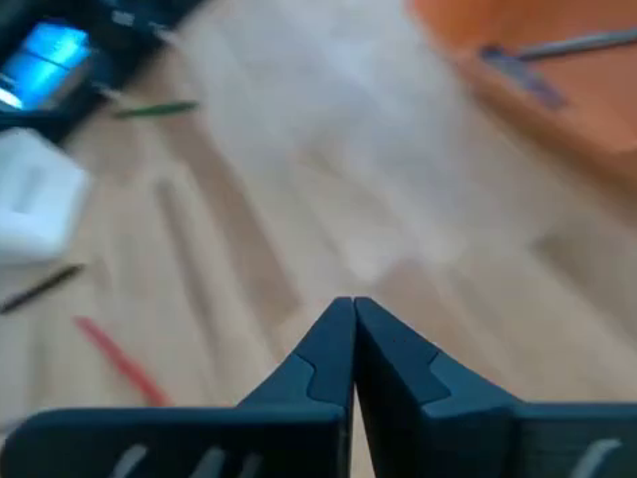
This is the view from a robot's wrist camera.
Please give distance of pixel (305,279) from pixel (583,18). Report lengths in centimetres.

25.3 centimetres.

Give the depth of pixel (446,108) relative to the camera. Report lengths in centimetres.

31.2 centimetres.

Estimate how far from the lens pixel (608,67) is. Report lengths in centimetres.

26.4 centimetres.

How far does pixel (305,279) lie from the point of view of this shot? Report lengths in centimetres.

31.6 centimetres.

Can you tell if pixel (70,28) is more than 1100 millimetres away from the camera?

Nope.

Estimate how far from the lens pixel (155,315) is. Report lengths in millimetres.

379 millimetres.

